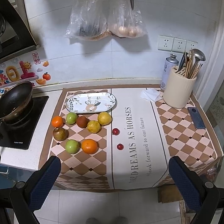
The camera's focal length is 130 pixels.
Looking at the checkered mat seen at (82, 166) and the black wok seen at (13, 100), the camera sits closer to the checkered mat.
